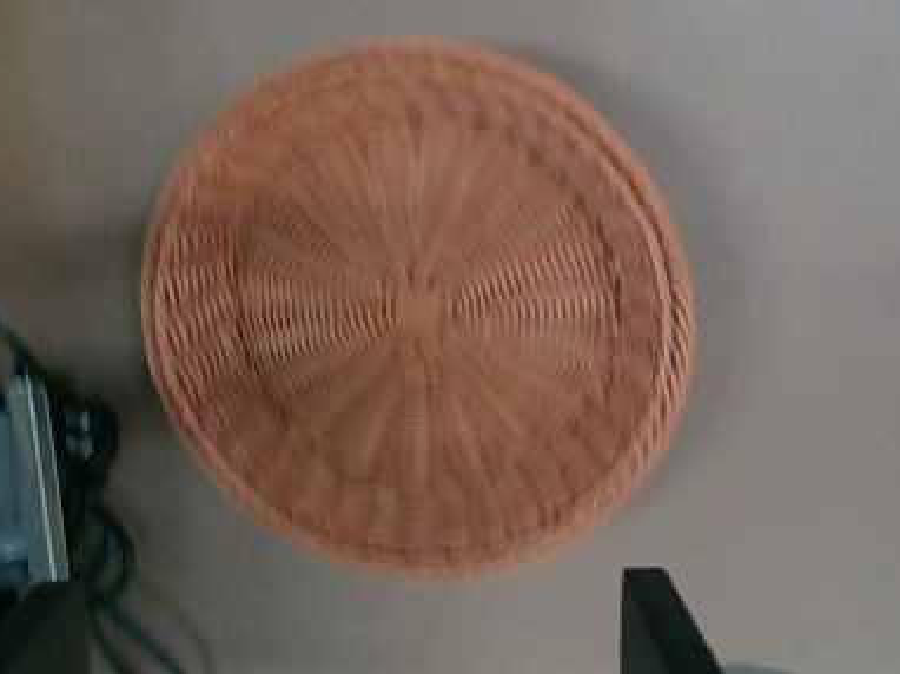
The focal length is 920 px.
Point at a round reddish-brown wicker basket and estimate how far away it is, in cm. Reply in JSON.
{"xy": [415, 286], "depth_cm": 51.2}
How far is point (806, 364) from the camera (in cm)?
51.6
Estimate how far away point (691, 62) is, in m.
0.483
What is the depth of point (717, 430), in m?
0.531
